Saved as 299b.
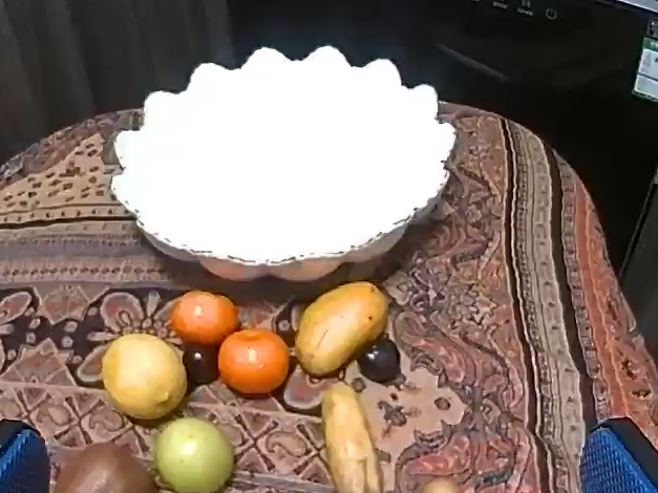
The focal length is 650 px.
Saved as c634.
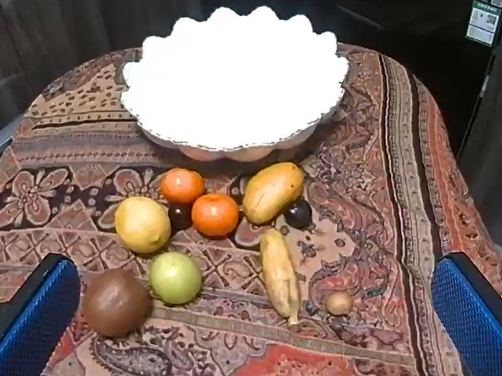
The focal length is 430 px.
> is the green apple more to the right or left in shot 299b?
left
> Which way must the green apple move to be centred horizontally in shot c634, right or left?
right
